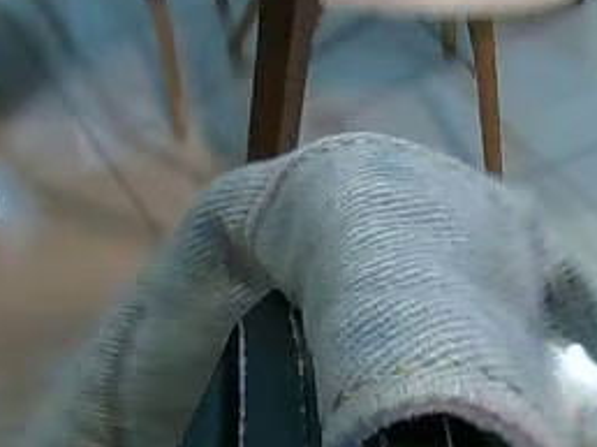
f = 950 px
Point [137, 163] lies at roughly 1317 mm from the camera.
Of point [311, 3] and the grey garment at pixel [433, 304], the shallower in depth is the grey garment at pixel [433, 304].
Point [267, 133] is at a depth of 1019 mm.
